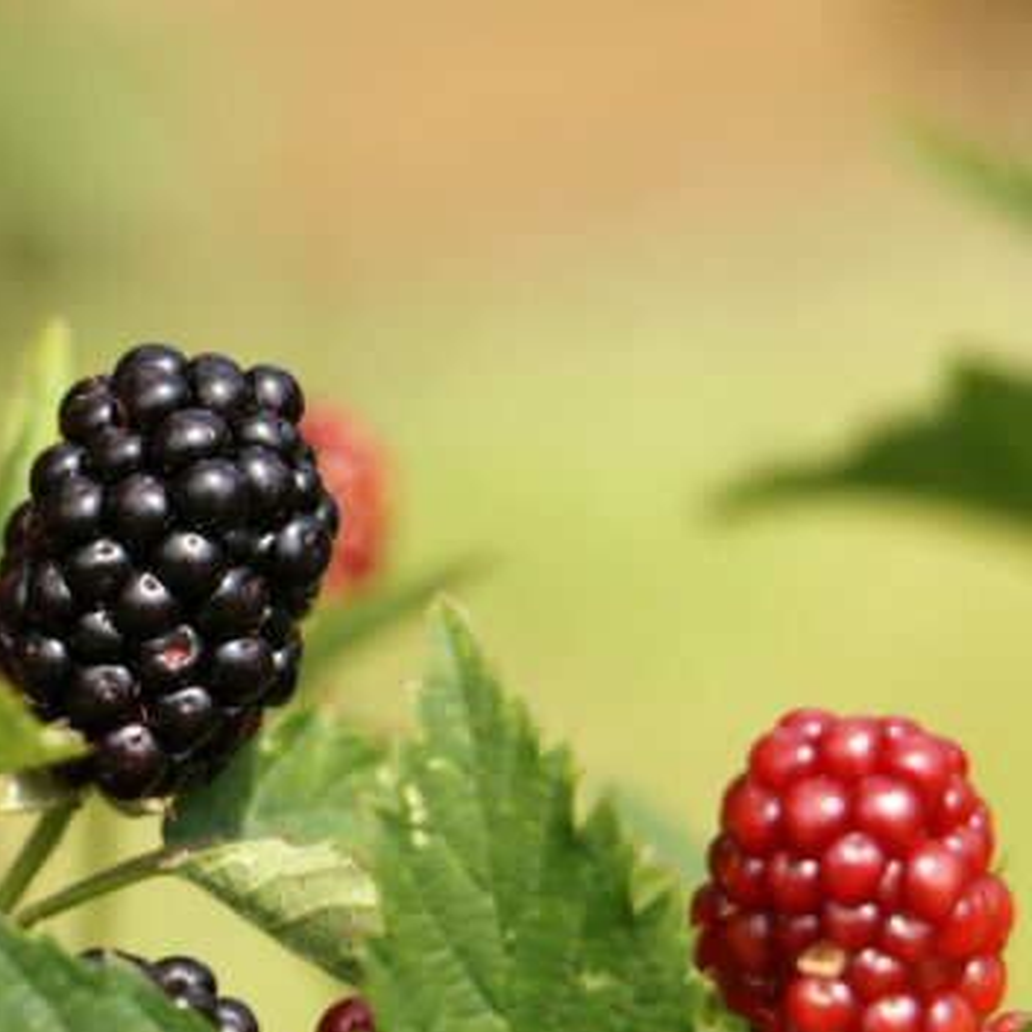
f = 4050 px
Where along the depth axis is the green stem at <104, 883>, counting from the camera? Estimated at 241 mm.
